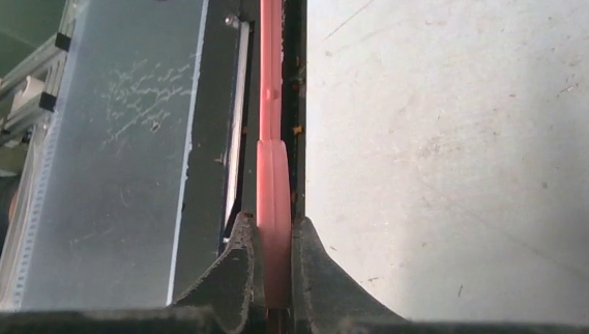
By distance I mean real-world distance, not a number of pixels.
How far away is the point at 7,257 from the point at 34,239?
3.38 inches

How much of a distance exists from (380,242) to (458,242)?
0.052m

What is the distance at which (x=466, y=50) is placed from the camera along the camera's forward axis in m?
0.309

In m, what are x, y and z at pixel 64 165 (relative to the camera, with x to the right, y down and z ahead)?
(-0.345, -0.002, 0.660)

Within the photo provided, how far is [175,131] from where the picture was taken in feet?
1.632

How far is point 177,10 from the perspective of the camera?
22.94 inches

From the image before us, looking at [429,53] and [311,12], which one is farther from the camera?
[311,12]

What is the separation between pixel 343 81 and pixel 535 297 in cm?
21.2

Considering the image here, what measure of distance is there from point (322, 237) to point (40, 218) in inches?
20.27

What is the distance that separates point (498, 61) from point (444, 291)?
0.150m

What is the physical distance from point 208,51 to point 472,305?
1.251ft

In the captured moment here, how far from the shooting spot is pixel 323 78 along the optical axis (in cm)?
38.4

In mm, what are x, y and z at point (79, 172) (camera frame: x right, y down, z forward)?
(-303, 8, 619)

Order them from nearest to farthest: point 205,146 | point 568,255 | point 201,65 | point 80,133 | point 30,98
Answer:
1. point 568,255
2. point 205,146
3. point 201,65
4. point 80,133
5. point 30,98

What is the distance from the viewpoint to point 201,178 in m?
0.439

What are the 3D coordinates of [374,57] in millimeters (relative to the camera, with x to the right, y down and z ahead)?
(63, -86, 357)

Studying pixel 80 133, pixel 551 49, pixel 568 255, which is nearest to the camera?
pixel 568 255

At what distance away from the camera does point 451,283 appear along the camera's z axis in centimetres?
26.6

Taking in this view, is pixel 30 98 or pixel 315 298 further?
pixel 30 98

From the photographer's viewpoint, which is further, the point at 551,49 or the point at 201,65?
the point at 201,65

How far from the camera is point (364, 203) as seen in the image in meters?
0.320

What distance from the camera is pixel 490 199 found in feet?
0.877

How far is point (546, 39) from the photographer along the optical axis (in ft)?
0.908
